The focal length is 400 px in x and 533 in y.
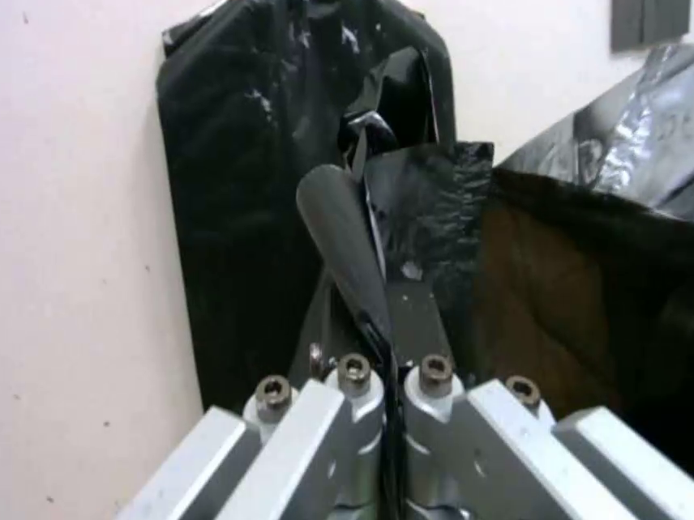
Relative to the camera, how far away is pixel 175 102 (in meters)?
0.330

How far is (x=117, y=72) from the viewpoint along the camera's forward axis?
333 millimetres

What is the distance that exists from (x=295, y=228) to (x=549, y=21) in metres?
0.395

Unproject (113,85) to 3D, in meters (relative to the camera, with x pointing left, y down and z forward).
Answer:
(0.198, -0.111, 0.333)

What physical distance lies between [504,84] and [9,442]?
23.59 inches

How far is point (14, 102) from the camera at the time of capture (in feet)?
1.011

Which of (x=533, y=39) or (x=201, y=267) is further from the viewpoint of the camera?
(x=533, y=39)

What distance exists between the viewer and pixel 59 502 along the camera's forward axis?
0.369 meters

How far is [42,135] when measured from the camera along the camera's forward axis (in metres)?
0.319

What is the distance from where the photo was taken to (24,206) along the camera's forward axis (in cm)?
32.2

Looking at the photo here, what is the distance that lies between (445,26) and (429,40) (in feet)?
0.231

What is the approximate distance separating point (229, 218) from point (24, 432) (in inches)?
9.38

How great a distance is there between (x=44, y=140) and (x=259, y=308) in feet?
0.679

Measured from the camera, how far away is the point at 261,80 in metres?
0.339

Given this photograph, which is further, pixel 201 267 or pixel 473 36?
pixel 473 36

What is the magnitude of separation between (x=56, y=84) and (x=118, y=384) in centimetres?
20.6

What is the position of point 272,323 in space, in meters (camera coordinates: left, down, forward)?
(0.072, 0.047, 0.385)

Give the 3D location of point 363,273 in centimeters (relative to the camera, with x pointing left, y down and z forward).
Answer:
(-0.6, 0.3, 13.3)

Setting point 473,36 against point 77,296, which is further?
point 473,36

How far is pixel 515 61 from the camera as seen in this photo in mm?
505

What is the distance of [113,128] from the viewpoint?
1.111ft
